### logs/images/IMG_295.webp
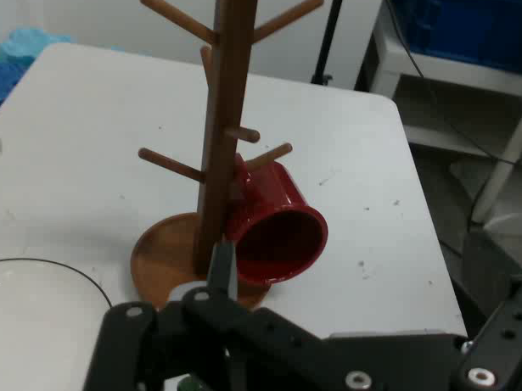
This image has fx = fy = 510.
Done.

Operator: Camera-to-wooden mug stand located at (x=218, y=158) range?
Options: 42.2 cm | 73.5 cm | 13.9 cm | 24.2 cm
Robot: 42.2 cm
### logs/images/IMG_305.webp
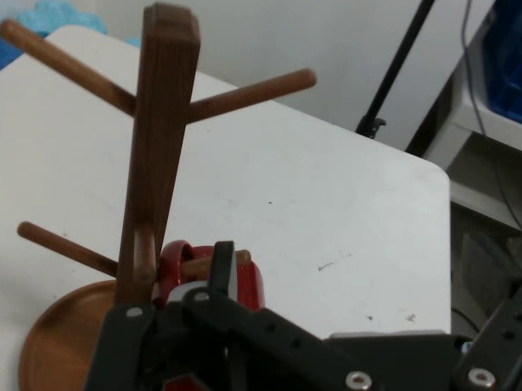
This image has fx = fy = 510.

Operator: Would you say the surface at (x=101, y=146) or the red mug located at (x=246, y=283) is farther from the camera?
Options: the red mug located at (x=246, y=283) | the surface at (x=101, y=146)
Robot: the surface at (x=101, y=146)
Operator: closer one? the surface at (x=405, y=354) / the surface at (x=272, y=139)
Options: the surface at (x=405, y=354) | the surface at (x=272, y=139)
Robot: the surface at (x=405, y=354)
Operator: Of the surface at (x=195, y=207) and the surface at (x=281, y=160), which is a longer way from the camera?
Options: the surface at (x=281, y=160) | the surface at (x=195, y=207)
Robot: the surface at (x=281, y=160)
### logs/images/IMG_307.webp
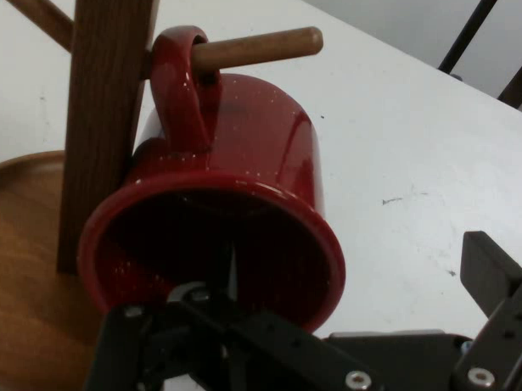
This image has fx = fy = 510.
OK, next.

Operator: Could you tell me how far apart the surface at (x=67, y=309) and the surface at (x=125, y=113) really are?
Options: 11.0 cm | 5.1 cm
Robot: 11.0 cm
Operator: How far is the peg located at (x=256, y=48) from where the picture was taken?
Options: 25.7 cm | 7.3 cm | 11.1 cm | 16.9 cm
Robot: 16.9 cm
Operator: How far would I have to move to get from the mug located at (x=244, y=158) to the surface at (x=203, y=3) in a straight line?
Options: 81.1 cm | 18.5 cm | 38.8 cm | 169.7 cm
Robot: 38.8 cm
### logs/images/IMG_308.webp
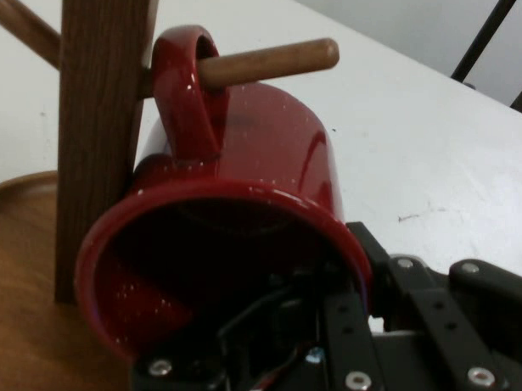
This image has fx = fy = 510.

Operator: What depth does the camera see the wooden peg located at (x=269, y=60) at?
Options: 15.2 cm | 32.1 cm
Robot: 15.2 cm
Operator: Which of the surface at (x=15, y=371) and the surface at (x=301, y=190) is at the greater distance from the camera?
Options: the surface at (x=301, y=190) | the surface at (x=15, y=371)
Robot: the surface at (x=15, y=371)
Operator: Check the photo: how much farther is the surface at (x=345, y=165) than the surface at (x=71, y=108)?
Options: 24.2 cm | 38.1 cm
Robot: 24.2 cm
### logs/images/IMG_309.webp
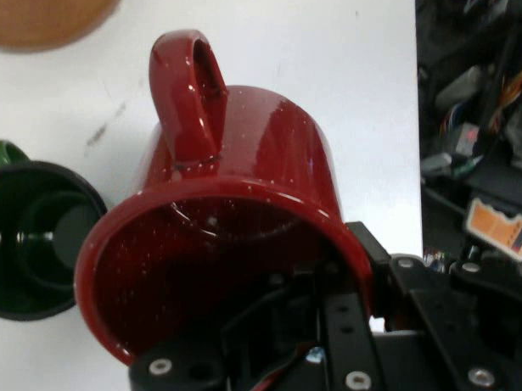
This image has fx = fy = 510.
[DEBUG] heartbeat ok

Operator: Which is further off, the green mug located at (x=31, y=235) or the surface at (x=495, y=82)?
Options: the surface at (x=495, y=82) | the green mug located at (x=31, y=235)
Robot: the surface at (x=495, y=82)
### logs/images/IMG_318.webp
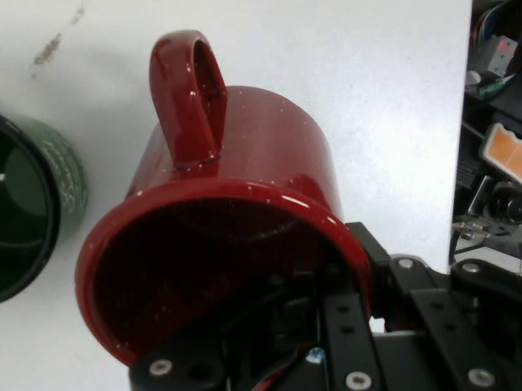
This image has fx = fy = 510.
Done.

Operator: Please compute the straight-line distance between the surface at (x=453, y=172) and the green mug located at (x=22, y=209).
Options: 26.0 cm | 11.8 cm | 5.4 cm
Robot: 26.0 cm
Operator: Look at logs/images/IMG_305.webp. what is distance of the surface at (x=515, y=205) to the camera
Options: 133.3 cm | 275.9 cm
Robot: 133.3 cm
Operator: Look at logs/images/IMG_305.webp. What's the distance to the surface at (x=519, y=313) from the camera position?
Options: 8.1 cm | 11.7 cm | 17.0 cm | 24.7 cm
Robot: 11.7 cm
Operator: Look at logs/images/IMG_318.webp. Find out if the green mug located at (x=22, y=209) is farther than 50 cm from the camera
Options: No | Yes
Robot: No
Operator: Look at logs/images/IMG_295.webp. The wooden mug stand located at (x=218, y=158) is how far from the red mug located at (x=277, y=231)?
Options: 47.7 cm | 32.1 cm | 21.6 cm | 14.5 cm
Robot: 14.5 cm
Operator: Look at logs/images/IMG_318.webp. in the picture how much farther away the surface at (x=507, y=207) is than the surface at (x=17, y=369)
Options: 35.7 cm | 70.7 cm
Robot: 35.7 cm
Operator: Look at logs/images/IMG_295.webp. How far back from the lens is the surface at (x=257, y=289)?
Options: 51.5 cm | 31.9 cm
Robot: 51.5 cm
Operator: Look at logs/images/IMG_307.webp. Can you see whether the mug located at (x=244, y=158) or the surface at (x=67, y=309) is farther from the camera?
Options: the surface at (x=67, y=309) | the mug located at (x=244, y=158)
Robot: the surface at (x=67, y=309)
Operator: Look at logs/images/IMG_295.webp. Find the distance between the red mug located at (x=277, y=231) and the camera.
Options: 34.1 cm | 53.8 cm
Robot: 53.8 cm
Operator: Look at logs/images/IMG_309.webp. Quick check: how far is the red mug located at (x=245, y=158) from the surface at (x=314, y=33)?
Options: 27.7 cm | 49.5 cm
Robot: 27.7 cm
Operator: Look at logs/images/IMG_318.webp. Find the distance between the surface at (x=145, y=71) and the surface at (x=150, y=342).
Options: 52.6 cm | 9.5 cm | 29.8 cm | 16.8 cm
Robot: 16.8 cm
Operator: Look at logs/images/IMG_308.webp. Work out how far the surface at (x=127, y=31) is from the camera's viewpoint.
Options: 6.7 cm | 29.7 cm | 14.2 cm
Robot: 14.2 cm
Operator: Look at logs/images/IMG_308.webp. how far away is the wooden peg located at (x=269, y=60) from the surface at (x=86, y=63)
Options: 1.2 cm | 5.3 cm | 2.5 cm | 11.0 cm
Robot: 5.3 cm
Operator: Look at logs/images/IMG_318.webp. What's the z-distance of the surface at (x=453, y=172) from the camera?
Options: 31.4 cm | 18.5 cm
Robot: 31.4 cm
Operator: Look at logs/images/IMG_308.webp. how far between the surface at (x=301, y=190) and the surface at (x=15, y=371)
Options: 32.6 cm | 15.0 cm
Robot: 15.0 cm
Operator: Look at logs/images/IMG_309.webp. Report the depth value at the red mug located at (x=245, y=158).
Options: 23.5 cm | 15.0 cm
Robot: 15.0 cm
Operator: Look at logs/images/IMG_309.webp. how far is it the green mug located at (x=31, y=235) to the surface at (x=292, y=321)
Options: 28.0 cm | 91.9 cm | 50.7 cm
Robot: 28.0 cm
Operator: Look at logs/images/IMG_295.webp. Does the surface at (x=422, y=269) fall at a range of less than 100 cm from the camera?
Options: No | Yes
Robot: Yes
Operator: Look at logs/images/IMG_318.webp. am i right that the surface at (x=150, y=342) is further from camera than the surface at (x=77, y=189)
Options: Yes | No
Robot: No
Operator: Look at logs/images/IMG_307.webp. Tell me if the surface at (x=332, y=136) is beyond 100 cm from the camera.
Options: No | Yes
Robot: No
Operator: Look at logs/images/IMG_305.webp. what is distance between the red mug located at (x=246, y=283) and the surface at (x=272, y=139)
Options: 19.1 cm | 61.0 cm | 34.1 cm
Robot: 34.1 cm
